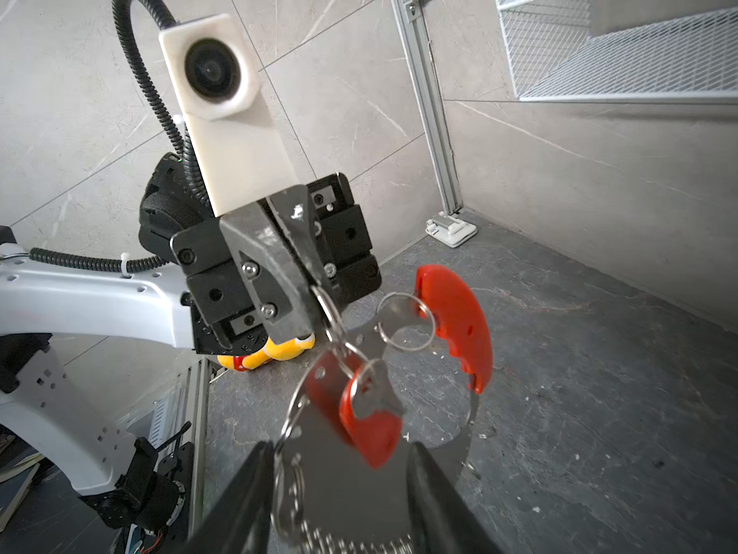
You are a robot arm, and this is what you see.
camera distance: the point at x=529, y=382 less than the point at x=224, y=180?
No.
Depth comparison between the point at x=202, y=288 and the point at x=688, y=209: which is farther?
The point at x=688, y=209.
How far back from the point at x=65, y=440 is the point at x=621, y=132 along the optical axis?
9.1 centimeters.
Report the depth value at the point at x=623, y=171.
42.7 centimeters.
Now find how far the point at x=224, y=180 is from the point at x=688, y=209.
49.3 centimeters.
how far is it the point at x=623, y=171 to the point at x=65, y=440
73.5 centimeters.
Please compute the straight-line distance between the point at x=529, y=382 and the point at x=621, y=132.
30.9 centimeters.
